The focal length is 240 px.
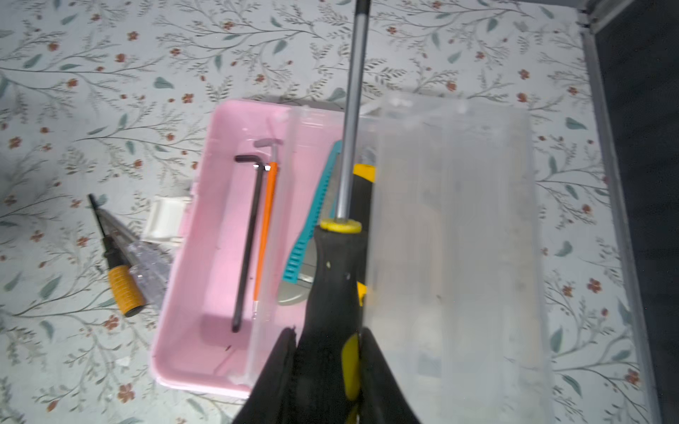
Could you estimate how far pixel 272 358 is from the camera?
0.07m

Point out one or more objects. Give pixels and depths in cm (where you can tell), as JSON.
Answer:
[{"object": "pink box", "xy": [205, 257], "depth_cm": 27.4}, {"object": "black-handled screwdriver", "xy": [336, 264]}]

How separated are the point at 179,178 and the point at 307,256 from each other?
0.736 ft

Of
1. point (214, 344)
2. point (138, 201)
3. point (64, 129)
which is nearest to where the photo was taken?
point (214, 344)

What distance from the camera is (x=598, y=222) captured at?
31.5cm

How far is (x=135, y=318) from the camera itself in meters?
0.28

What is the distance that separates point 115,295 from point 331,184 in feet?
0.88

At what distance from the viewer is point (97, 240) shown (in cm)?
29.9

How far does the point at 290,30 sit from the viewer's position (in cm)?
37.7

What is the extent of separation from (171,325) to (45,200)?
25.9cm

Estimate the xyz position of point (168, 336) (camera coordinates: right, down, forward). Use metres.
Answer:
(-0.149, 0.115, 0.225)

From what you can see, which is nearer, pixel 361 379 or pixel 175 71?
pixel 361 379

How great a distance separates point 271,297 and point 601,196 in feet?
1.46

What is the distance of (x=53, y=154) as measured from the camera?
32.4 centimetres

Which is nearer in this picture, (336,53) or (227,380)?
(227,380)

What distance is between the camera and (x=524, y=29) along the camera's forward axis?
38.5 cm

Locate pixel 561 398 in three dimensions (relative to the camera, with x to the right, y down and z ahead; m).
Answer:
(0.264, 0.202, 0.268)

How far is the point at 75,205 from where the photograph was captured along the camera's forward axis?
308 mm
